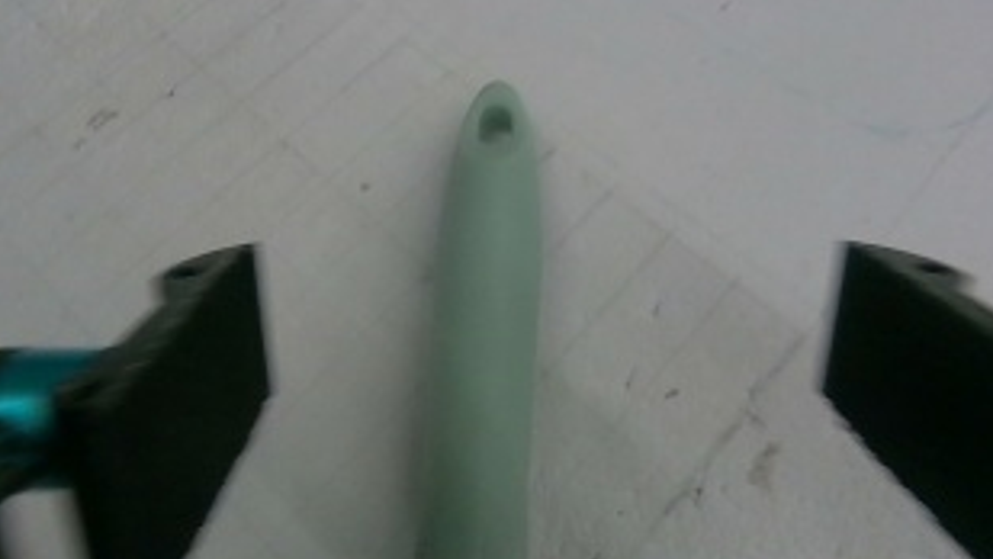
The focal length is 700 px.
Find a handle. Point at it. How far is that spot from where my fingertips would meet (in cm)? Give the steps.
Where the fingertips would meet: at (526, 294), depth ~ 11.2 cm
Handle: at (483, 351), depth ~ 15.8 cm
Ahead = object depth - fingertip depth = 15.8 - 11.2 = 4.6 cm
Right of the fingertips ~ -0.6 cm
Down from the fingertips ~ 1.6 cm
Total distance = sqrt(ahead**2 + right**2 + down**2) = sqrt(4.6**2 + (-0.6)**2 + 1.6**2) = 4.9 cm
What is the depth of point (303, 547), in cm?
15.1
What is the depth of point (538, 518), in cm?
15.1
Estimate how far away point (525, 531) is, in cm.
14.4
